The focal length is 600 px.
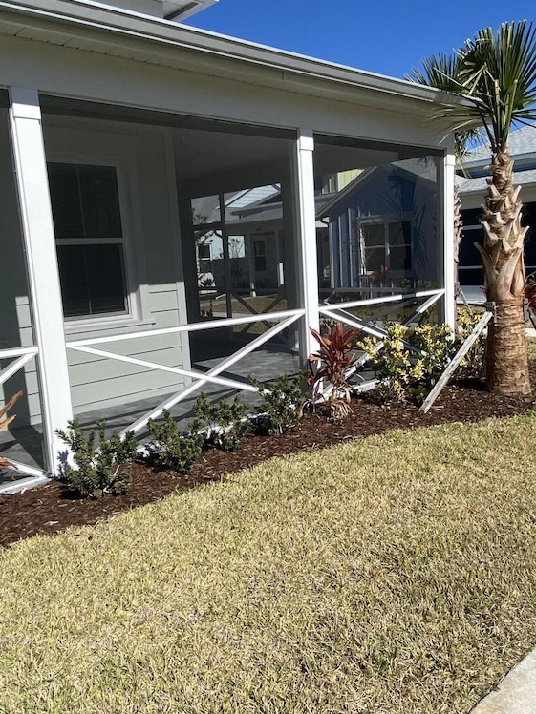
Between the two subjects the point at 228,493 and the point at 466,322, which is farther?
the point at 466,322

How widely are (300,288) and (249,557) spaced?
3.29 metres

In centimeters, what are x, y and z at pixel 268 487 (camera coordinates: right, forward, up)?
(0, 450, -97)

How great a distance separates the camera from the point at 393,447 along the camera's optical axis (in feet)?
17.2

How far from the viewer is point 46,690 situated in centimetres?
247

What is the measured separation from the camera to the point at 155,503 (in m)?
4.33

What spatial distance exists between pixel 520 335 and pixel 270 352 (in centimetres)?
471

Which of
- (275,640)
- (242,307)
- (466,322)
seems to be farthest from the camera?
(242,307)

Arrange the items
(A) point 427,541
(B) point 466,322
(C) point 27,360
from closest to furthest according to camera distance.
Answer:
1. (A) point 427,541
2. (C) point 27,360
3. (B) point 466,322

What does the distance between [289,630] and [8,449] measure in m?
3.81

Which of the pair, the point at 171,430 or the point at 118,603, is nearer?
the point at 118,603

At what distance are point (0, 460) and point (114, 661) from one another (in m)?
1.97

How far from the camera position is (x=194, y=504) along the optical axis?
427 cm

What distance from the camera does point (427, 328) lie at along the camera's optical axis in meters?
6.86

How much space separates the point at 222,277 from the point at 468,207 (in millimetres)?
9619

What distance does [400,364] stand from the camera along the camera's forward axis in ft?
22.0

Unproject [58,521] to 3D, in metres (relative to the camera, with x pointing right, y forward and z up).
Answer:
(-1.41, 4.09, -1.11)

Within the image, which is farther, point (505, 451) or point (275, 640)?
point (505, 451)

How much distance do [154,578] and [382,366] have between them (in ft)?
13.0

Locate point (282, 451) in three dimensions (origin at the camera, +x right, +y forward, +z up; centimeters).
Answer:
(13, 528, -83)

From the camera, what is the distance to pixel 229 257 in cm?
1154

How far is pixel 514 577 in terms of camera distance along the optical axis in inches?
122

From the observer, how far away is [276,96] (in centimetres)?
555
